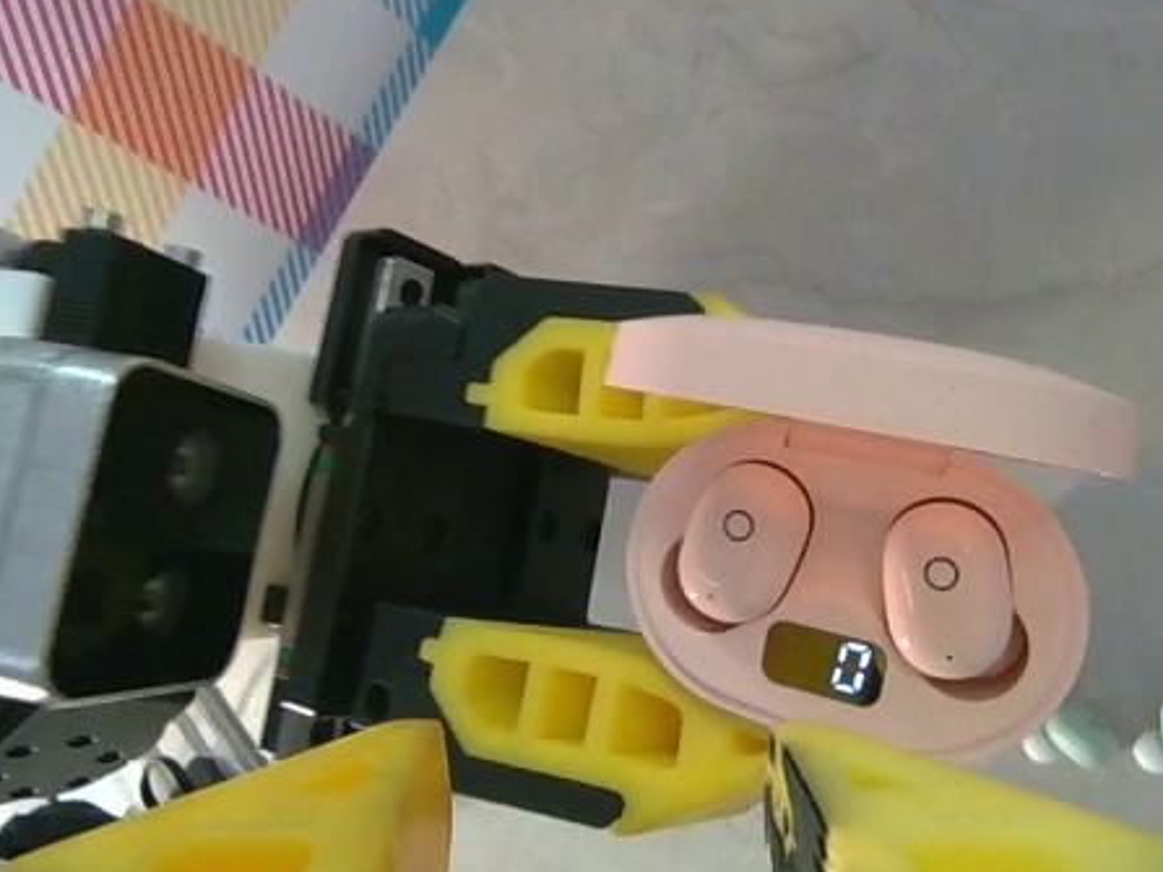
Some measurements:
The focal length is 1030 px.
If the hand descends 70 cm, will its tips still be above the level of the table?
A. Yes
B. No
B.
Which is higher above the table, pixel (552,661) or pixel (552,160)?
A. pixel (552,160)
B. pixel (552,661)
B.
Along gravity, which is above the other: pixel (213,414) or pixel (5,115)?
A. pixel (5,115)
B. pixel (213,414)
B.
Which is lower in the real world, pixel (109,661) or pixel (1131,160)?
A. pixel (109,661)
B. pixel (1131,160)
B.
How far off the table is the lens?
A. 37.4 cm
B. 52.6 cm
A.
